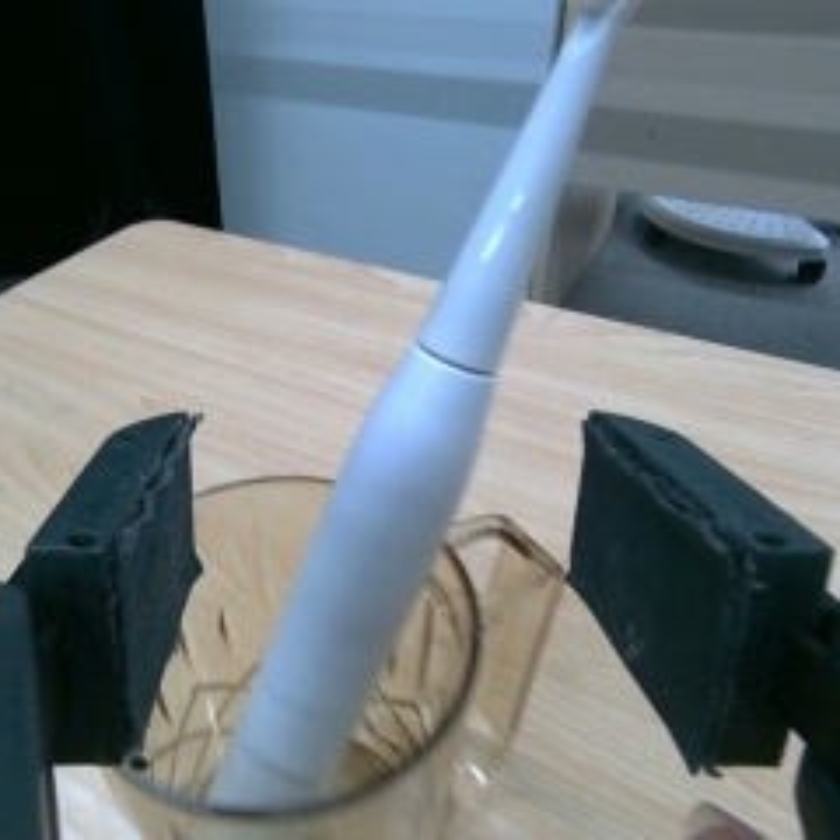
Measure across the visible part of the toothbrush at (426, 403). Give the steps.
Physical size ≈ 1.8 cm
Opposite edges: (386, 386), (482, 428)
Size in pixels = √((482 - 386)² + (428 - 386)²) = 105 px
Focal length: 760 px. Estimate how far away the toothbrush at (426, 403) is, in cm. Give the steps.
Depth = focal length · physical size / size in pixels = 760 · 1.8 / 105 = 13.0 cm
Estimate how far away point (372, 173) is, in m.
1.47
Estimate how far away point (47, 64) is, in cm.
137.1
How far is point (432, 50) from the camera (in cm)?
129.8
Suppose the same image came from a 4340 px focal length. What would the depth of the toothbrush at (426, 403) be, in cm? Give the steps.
Depth = focal length · physical size / size in pixels = 4340 · 1.8 / 105 = 74.4 cm
